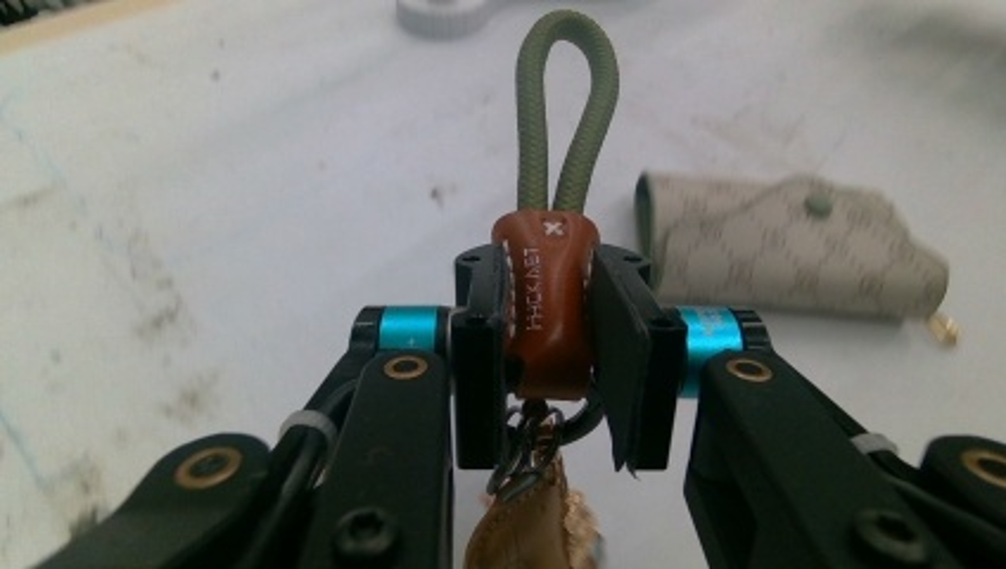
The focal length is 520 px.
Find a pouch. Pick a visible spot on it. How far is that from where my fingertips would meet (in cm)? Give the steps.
Where the fingertips would meet: at (547, 318), depth: about 11.4 cm
Pouch: at (788, 243), depth: about 18.9 cm
Ahead = object depth - fingertip depth = 18.9 - 11.4 = 7.5 cm
Right of the fingertips: about 9.6 cm
Down from the fingertips: about -2.3 cm
Straight-line distance = sqrt(ahead^2 + right^2 + down^2) = sqrt(7.5^2 + 9.6^2 + (-2.3)^2) = 12.4 cm
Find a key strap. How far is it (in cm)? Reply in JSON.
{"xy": [546, 304], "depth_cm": 10.3}
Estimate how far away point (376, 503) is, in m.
0.05
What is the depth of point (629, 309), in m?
0.09
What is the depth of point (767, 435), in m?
0.06
